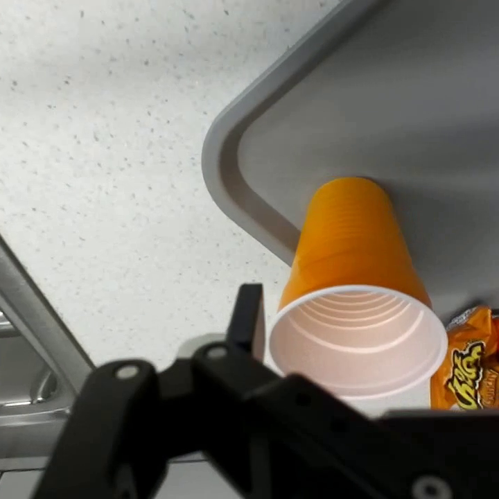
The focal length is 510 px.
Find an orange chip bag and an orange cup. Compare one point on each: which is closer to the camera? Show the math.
Orange chip bag: at (493, 373), depth ≈ 36.6 cm
Orange cup: at (357, 337), depth ≈ 31.0 cm
Compare the depths: 31.0 < 36.6
Answer: orange cup
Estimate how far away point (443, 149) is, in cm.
31.5
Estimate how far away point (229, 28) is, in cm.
27.4
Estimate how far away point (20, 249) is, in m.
0.383
